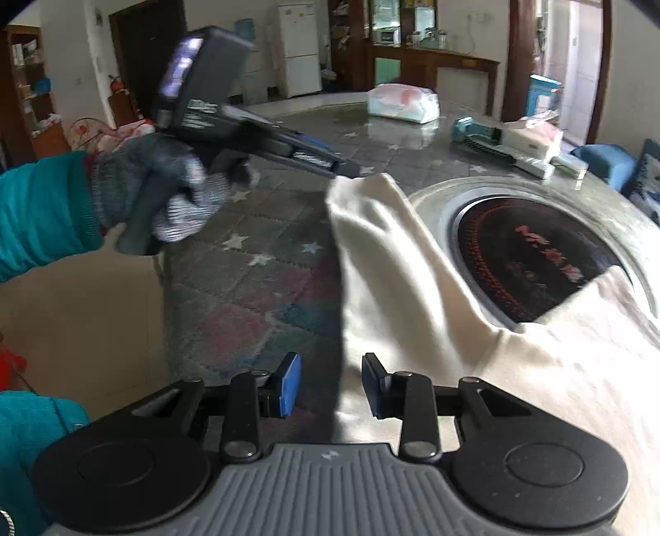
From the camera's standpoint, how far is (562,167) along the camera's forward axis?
0.380m

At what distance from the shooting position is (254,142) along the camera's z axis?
7.54 inches

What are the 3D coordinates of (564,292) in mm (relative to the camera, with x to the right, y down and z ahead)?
(206, 5, 213)

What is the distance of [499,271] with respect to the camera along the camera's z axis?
0.235 m

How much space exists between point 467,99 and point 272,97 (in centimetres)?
302.0

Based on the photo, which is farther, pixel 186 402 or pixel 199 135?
pixel 199 135

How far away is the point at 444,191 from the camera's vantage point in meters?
0.326

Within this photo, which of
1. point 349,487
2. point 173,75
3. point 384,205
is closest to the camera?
point 349,487

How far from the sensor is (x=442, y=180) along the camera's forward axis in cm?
34.2

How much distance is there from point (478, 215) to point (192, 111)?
11.17 inches

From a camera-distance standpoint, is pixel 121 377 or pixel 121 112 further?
pixel 121 112

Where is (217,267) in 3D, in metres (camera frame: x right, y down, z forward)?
(-0.099, -0.016, 0.252)

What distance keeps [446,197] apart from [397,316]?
0.185 meters

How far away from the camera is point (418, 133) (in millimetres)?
467

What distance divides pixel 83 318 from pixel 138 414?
148.8 centimetres

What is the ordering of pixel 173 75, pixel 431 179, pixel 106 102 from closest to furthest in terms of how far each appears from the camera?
1. pixel 173 75
2. pixel 431 179
3. pixel 106 102

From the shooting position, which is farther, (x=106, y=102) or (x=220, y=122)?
(x=106, y=102)

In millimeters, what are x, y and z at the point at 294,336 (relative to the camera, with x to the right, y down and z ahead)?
(-24, 33, 199)

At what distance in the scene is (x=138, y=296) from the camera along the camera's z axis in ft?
3.750

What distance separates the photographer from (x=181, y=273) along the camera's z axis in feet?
0.821

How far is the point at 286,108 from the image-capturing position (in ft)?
10.446

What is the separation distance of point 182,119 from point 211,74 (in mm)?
37

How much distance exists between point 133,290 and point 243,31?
4.083 meters
